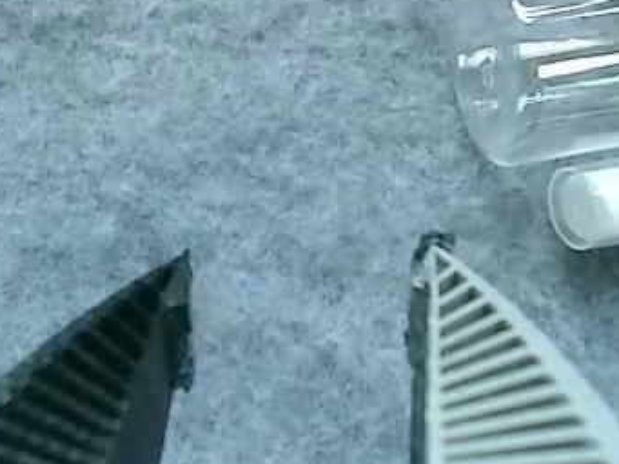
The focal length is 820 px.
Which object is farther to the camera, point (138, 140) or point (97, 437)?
point (138, 140)

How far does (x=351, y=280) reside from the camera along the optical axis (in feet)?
0.597

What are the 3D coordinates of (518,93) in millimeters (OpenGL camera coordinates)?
(48, 32, -193)

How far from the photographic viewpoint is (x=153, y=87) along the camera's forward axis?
0.187m

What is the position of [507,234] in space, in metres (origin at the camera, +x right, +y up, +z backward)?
(0.043, 0.000, -0.186)

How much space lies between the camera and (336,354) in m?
0.179

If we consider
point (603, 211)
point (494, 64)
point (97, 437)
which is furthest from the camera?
point (494, 64)

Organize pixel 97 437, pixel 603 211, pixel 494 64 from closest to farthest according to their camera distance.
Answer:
pixel 97 437
pixel 603 211
pixel 494 64

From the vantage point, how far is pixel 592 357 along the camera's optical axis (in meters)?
0.183

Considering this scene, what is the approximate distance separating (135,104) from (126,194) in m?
0.022

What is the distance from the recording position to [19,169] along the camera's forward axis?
0.592ft

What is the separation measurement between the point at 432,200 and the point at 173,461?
79mm

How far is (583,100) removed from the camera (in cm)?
19.4

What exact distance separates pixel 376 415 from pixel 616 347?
5.3 cm

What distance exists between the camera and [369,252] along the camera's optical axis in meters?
0.183

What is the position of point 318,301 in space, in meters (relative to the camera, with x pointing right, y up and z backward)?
(0.002, -0.015, -0.180)

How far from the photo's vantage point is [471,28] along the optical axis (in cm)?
19.5

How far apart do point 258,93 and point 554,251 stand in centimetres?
7.4

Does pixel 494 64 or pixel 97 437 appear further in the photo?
pixel 494 64

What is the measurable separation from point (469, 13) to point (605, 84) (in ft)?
0.115

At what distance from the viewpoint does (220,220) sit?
182 mm

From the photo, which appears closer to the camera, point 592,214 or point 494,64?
point 592,214

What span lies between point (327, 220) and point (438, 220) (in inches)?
0.97
